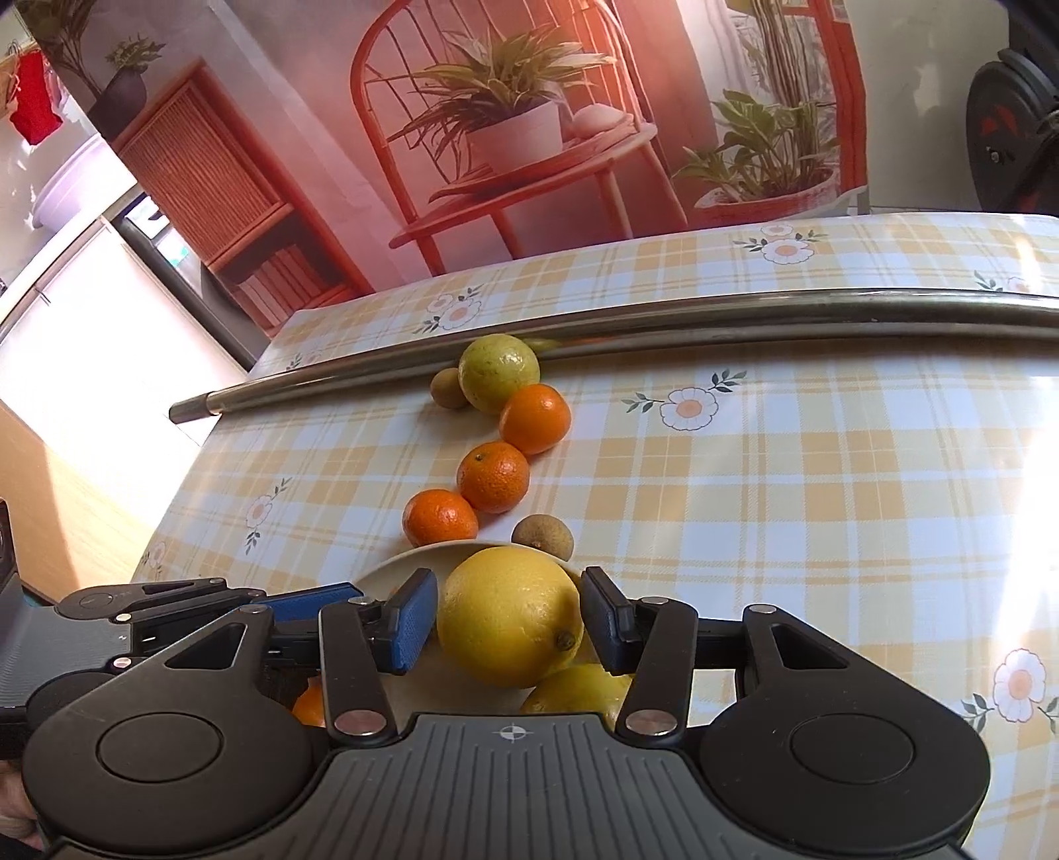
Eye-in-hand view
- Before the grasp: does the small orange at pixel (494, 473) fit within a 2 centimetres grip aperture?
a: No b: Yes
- a
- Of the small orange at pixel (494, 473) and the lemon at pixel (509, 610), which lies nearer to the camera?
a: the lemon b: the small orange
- a
